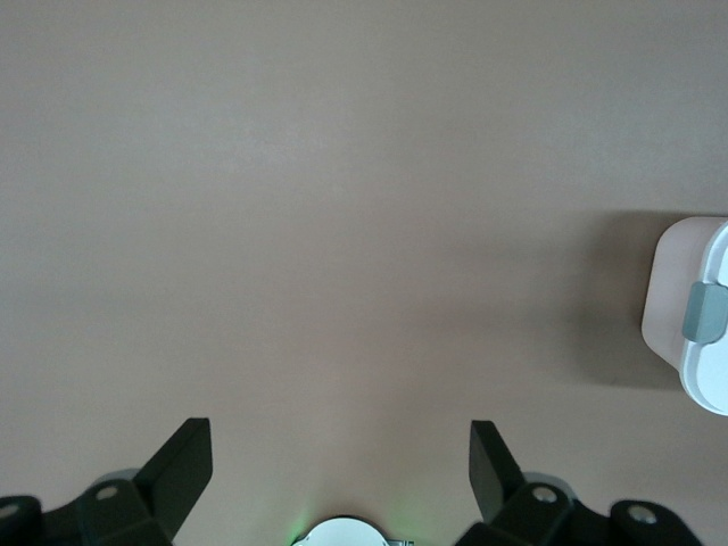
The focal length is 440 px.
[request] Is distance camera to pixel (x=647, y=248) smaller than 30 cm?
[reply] nope
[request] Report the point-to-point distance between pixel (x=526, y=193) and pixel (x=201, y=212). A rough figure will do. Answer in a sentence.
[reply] Going straight from pixel (x=526, y=193) to pixel (x=201, y=212) covers 45 cm.
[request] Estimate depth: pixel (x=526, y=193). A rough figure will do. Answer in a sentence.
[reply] Pixel (x=526, y=193) appears at a camera distance of 60 cm.
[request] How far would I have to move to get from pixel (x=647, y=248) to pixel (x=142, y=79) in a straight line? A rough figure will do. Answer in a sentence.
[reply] The estimated distance from pixel (x=142, y=79) to pixel (x=647, y=248) is 73 cm.
